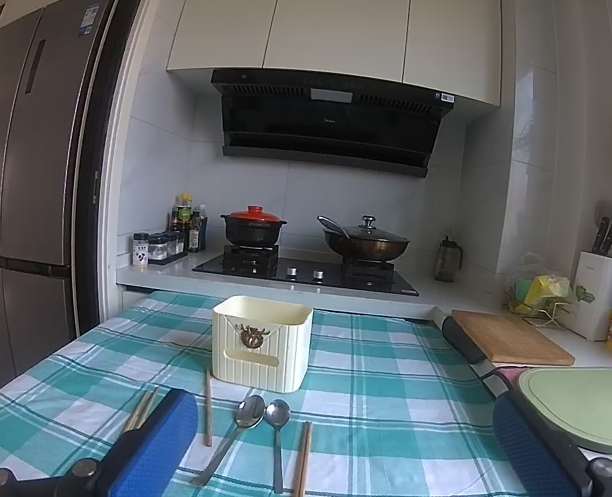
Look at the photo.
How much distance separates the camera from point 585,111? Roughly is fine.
84 cm
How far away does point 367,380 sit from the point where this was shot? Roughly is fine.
64 cm
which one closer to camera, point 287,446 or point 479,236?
point 287,446
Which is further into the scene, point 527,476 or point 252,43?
point 252,43
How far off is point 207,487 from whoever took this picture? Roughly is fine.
33 cm
